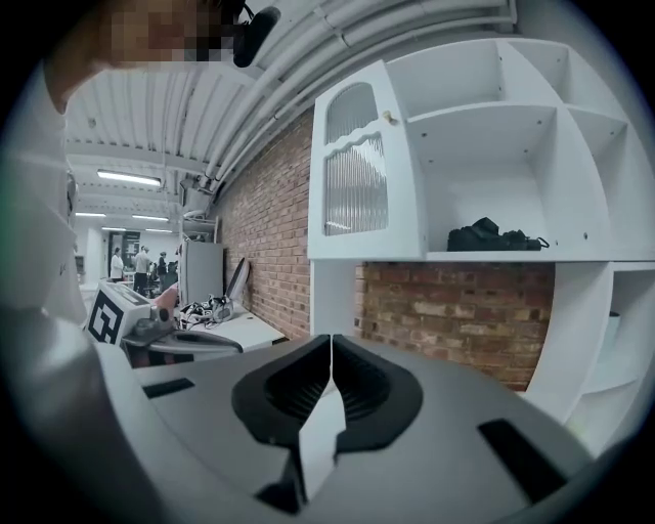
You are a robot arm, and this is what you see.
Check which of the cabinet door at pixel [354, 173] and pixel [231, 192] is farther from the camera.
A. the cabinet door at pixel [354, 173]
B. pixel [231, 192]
B. pixel [231, 192]
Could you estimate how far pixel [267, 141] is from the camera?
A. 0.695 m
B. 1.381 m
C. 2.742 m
B. 1.381 m
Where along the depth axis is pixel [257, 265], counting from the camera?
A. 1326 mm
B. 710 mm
A. 1326 mm
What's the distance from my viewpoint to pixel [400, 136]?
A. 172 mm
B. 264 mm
B. 264 mm
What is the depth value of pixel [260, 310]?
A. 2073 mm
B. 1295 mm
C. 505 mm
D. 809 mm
B. 1295 mm
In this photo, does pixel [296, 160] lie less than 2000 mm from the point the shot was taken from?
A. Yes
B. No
A. Yes
